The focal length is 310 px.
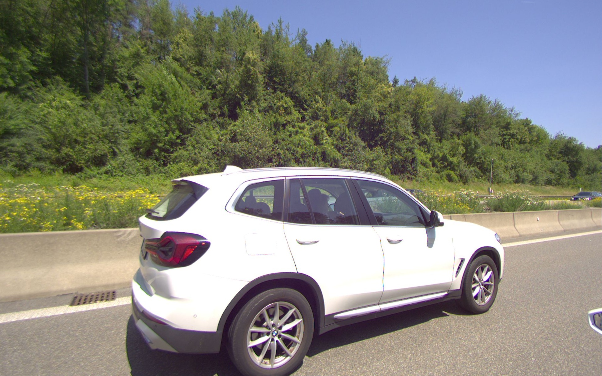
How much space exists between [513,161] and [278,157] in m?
53.4

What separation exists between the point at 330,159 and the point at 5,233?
38.3m

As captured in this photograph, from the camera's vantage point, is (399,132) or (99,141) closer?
(99,141)

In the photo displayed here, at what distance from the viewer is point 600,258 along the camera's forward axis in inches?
273

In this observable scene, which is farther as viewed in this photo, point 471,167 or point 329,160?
point 471,167

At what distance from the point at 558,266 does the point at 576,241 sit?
4484 millimetres

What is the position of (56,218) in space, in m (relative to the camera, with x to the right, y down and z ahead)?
(-1.49, 0.16, 1.86)

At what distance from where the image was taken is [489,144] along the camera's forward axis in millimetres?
70119

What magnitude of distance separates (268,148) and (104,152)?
15443mm

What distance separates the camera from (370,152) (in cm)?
4270

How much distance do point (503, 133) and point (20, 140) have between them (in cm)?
8482

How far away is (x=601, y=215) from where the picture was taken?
15.3 meters

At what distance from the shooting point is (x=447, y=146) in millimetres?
53902

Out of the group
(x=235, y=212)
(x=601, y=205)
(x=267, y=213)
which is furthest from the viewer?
(x=601, y=205)

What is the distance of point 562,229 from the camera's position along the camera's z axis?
12042 millimetres

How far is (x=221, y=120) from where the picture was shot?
1342 inches

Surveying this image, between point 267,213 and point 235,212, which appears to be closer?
point 267,213

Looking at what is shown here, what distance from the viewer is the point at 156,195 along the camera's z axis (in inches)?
85.6

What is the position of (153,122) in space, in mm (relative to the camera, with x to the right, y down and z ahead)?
(-14085, -6101, 28931)

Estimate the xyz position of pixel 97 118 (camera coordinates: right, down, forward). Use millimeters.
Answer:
(-20006, -6699, 30046)

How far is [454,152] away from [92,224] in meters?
60.5

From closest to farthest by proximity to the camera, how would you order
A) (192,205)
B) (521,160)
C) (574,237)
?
(192,205) → (574,237) → (521,160)

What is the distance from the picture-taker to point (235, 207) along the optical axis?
343 centimetres
